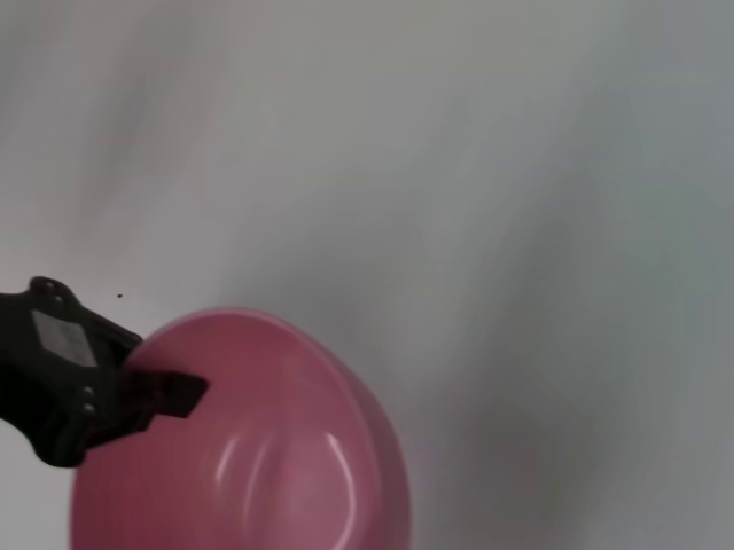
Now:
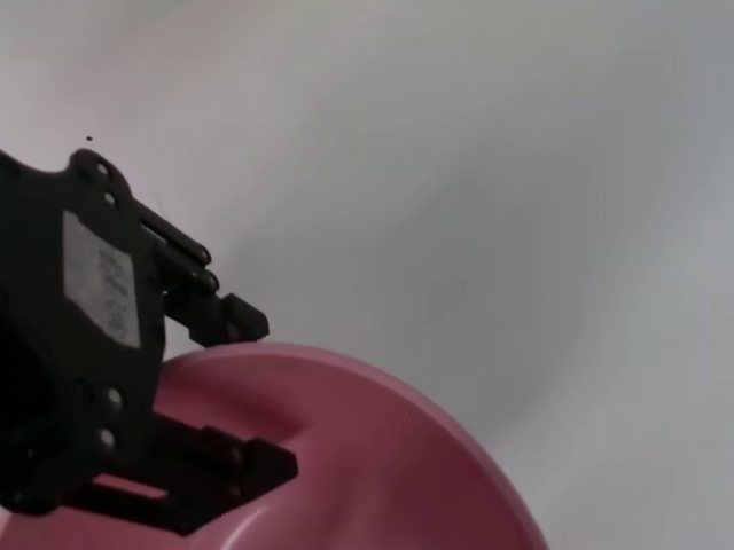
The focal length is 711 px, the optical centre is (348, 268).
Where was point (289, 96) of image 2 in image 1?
[218, 205]
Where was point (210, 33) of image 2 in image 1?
[156, 182]
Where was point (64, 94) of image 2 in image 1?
[75, 255]
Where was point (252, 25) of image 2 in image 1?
[182, 167]
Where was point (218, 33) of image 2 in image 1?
[162, 180]
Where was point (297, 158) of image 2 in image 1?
[234, 245]
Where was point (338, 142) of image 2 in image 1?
[258, 225]
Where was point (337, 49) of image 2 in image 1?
[241, 163]
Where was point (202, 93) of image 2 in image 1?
[161, 223]
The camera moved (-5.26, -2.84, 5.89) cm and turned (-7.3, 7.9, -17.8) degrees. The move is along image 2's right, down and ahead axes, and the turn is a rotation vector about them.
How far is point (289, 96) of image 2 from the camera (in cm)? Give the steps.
Same point in image 1: (218, 205)
Lens distortion: small
Without the rotation = (218, 205) rotated by (7.3, -7.9, 17.8) degrees = (152, 55)
Parallax in x = 152 - 289 = -137 px
Pixels from centre = 152 - 348 = -196 px
Depth = (focal length × move right - pixels from centre × move ahead) / parallax = (711 × (-5.26) - (-196) × 5.89) / (-137) = (-3739.86 - (-1154.44)) / (-137) = -2585.42 / (-137) = 18.9 cm
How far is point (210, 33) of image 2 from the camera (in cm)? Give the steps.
Same point in image 1: (156, 182)
Lens distortion: small
Without the rotation = (156, 182) rotated by (7.3, -7.9, 17.8) degrees = (94, 8)
Parallax in x = 94 - 210 = -116 px
Pixels from centre = 94 - 348 = -254 px
Depth = (focal length × move right - pixels from centre × move ahead) / parallax = (711 × (-5.26) - (-254) × 5.89) / (-116) = (-3739.86 - (-1496.06)) / (-116) = -2243.8 / (-116) = 19.3 cm
